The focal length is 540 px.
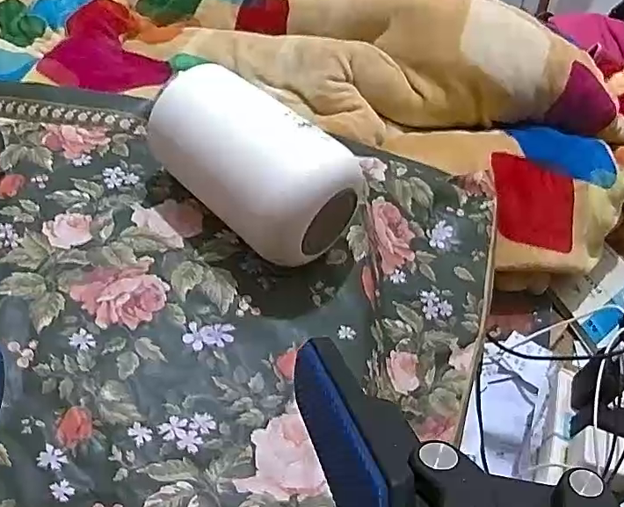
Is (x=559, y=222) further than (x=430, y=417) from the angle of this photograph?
Yes

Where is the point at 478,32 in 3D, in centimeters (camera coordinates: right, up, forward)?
(22.9, 26.8, 63.6)

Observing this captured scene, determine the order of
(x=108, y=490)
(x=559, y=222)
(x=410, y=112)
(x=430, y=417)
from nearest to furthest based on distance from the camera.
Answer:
(x=108, y=490)
(x=430, y=417)
(x=559, y=222)
(x=410, y=112)

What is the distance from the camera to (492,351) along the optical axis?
1.844 feet

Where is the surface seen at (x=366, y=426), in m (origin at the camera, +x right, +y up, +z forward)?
(0.011, -0.030, 0.093)

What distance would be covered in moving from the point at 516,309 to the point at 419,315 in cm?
26.7

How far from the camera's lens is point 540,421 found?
1.669 ft

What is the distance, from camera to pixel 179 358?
295 millimetres

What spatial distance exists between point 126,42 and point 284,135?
49.6 cm

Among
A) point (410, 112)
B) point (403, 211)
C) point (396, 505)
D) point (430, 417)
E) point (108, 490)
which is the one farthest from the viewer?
point (410, 112)

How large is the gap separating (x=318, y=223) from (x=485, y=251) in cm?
20.8

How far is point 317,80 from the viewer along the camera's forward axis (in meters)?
0.65

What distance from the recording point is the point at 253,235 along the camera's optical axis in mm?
322

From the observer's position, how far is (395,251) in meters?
0.43

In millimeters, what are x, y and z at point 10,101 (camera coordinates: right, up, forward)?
(-343, 178, 542)

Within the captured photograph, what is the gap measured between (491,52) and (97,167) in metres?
0.51

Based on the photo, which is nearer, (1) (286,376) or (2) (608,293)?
(1) (286,376)

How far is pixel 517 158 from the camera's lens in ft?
1.99

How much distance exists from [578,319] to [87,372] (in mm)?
601

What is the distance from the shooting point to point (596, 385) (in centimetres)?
49.9

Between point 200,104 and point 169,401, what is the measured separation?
179mm

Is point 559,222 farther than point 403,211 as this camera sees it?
Yes

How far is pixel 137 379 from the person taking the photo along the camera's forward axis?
28.1 centimetres
